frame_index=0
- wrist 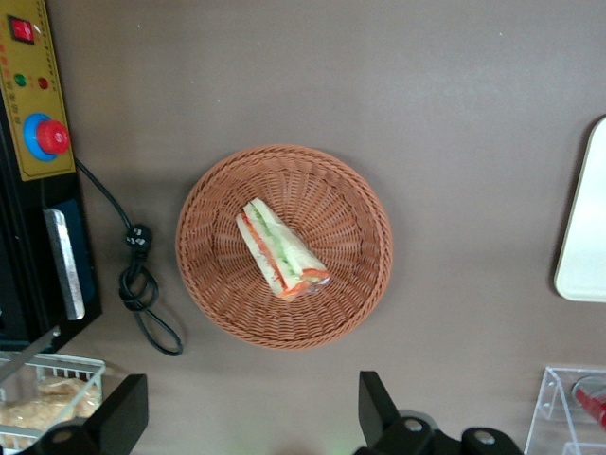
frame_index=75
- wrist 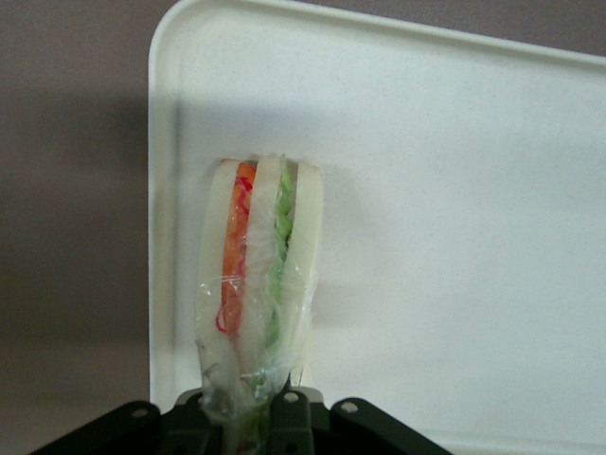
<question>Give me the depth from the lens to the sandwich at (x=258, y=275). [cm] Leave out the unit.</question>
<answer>13.1</answer>
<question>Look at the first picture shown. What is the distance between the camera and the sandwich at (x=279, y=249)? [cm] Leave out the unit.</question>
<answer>46.0</answer>
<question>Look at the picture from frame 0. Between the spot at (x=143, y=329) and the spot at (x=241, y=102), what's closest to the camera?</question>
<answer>spot at (x=241, y=102)</answer>
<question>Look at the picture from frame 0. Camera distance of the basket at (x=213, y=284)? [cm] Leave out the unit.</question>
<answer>53.7</answer>
